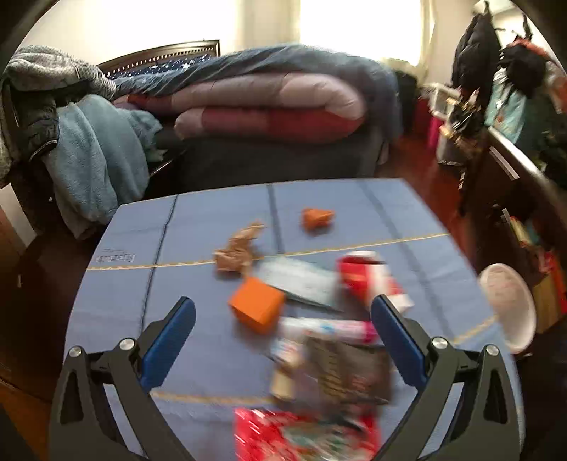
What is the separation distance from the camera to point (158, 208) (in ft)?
1.073

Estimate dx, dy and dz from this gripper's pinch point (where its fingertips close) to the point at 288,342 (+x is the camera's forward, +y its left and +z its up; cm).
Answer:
(3.1, -0.4, -5.2)

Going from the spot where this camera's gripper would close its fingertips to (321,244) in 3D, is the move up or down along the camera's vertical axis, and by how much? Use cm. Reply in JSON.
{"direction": "up", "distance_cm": 2.4}

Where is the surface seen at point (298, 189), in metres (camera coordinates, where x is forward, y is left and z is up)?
(0.352, -0.024, 0.075)

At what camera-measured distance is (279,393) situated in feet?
0.447

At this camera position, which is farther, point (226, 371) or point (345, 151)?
point (345, 151)

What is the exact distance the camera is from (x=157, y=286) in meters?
0.224

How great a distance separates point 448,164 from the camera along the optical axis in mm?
1511

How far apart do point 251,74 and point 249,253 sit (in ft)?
1.467

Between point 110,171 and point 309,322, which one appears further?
point 110,171

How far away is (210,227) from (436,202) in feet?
4.727

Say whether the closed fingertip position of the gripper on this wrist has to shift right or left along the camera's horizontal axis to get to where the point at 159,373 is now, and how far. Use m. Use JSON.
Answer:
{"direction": "left", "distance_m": 0.047}

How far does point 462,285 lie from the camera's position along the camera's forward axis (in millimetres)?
213

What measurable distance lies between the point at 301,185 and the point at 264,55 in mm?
364

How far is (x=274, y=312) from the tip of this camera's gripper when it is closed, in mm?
61

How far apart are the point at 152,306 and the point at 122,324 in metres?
0.048

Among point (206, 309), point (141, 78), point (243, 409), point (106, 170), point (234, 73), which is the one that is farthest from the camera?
point (141, 78)

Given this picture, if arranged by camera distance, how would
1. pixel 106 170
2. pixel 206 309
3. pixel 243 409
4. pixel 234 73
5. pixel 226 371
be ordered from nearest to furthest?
1. pixel 243 409
2. pixel 226 371
3. pixel 206 309
4. pixel 106 170
5. pixel 234 73

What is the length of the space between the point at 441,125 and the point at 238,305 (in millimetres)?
2399

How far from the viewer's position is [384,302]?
3.80 inches

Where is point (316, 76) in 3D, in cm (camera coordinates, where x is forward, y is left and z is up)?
(35.8, -6.7, 32.7)

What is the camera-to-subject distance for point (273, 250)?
0.863ft

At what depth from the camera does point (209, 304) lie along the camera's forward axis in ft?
0.695

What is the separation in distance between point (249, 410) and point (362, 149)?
1.652 ft

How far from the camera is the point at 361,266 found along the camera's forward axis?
190 millimetres

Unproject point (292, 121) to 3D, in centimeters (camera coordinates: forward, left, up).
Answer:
(43.0, -1.8, 25.1)

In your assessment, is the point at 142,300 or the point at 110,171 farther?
the point at 110,171
